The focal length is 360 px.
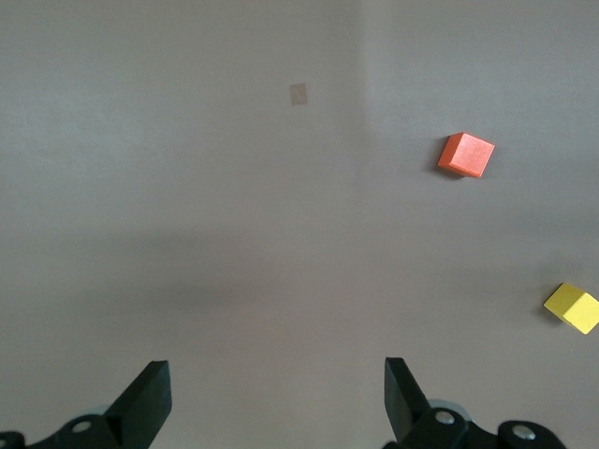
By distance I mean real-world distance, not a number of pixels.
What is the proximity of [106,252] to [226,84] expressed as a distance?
32.2 centimetres

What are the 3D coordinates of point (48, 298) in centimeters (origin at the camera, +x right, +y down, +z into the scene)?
(-41.5, 11.5, 58.6)

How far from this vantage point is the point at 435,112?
1.745 ft

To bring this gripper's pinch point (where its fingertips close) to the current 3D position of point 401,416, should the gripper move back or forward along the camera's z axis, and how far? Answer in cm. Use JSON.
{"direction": "back", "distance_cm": 4.0}

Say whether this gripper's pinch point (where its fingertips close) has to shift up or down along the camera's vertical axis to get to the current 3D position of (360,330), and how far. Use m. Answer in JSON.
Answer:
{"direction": "down", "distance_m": 0.104}

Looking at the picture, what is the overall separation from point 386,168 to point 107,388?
23.17 inches

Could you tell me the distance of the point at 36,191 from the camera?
0.557 meters

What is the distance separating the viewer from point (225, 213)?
1.838 ft

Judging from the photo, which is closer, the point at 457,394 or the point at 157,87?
the point at 157,87

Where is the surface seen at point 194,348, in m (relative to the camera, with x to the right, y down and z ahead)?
(-0.179, 0.198, 0.598)

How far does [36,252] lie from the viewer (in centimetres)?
57.3

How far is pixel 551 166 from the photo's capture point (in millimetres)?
543

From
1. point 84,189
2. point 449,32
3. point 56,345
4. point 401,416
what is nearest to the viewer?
point 401,416

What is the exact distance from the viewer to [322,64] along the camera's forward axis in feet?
1.713

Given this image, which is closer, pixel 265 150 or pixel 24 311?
pixel 265 150

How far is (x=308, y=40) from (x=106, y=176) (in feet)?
1.195

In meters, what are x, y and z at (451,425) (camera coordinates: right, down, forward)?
(0.042, 0.055, 0.101)

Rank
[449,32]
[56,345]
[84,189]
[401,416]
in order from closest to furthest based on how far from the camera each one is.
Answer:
1. [401,416]
2. [449,32]
3. [84,189]
4. [56,345]

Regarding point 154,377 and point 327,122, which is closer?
point 154,377

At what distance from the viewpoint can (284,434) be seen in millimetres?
623

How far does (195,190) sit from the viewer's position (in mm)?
555

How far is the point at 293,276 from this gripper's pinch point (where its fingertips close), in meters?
0.412

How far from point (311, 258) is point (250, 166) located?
0.171 metres

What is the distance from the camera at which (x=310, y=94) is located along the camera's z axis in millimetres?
529

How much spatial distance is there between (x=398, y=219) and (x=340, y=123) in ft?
0.556

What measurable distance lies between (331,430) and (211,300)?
307 millimetres

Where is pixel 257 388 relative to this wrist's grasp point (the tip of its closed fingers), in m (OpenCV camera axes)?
(-0.065, 0.208, 0.445)
